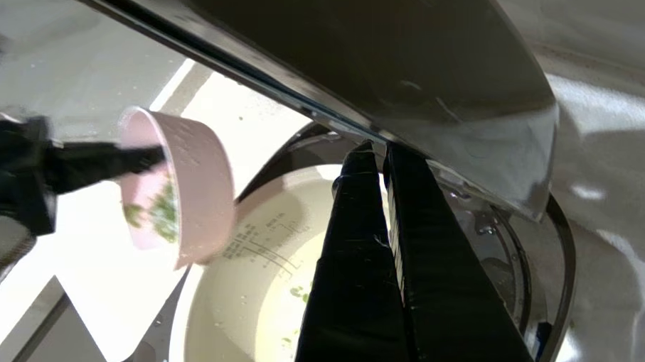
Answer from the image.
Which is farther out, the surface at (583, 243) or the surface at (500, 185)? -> the surface at (583, 243)
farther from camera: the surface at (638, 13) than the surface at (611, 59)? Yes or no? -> no
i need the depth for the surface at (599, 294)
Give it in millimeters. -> 358 mm
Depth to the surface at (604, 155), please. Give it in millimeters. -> 391 mm
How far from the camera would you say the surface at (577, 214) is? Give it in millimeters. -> 388 mm
